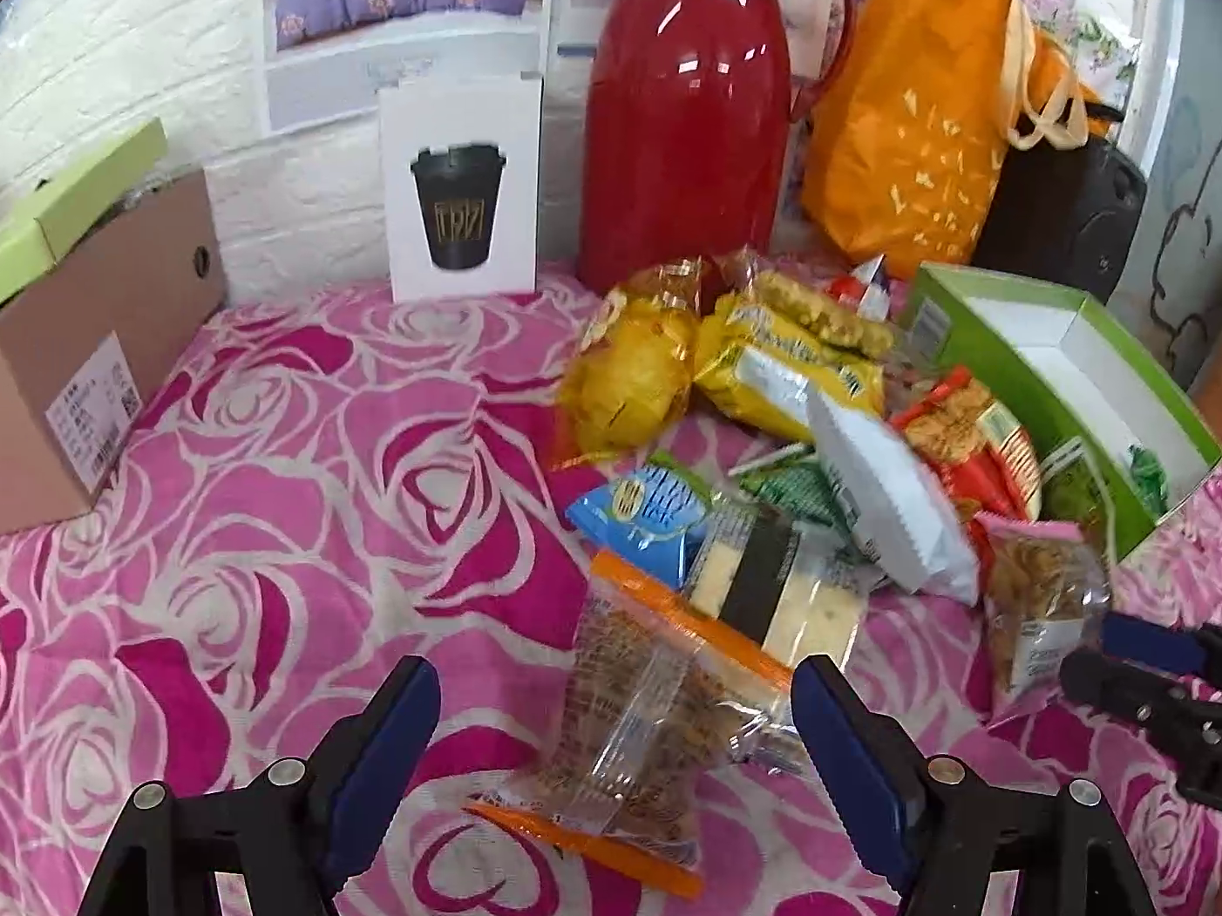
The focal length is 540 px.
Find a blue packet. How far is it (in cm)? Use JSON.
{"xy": [649, 516], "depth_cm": 18.2}
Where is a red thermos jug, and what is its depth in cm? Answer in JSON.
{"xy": [693, 103], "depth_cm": 24.0}
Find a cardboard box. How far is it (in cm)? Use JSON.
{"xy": [1047, 347], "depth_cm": 37.3}
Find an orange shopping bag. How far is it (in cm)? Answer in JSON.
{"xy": [916, 123], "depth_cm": 27.5}
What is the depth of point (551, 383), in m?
0.250
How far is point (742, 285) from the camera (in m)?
0.267
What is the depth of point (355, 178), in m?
0.309
